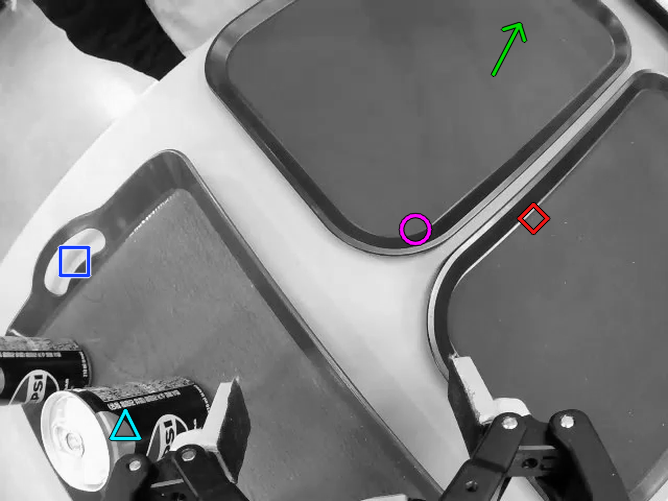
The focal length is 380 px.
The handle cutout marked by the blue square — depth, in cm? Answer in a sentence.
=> It's roughly 28.0 cm from the lens.
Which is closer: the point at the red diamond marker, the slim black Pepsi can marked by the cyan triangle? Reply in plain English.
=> Going with the slim black Pepsi can marked by the cyan triangle.
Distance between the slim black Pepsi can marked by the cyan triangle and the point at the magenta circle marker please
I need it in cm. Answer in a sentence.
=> They're about 20.5 cm apart.
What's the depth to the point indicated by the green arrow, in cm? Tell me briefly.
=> 25.2 cm.
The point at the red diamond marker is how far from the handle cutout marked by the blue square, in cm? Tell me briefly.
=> Roughly 36.9 cm in a straight line.
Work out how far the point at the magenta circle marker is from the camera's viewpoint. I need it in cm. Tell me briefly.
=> 24.3 cm, roughly.
